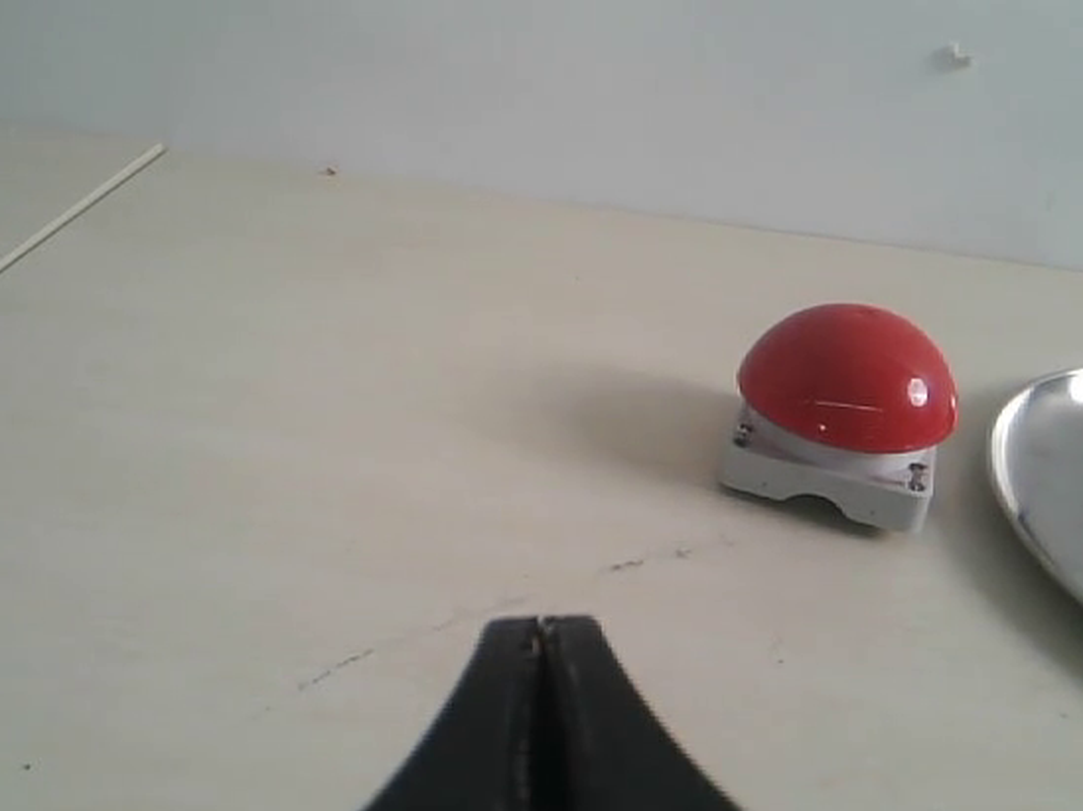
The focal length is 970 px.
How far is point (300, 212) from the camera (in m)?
0.64
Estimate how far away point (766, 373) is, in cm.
41.4
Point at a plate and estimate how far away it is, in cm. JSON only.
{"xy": [1076, 496], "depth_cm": 44.2}
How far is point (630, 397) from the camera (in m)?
0.49
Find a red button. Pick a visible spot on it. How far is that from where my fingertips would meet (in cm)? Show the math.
Where the fingertips would meet: pixel (542, 689), depth ≈ 12.0 cm
Red button: pixel (847, 381), depth ≈ 39.8 cm
Forward = object depth - fingertip depth = 39.8 - 12.0 = 27.8 cm
Right of the fingertips ≈ 12.9 cm
Down from the fingertips ≈ -5.2 cm
Straight-line distance = √(forward² + right² + down²) = √(27.8² + 12.9² + (-5.2)²) = 31.1 cm
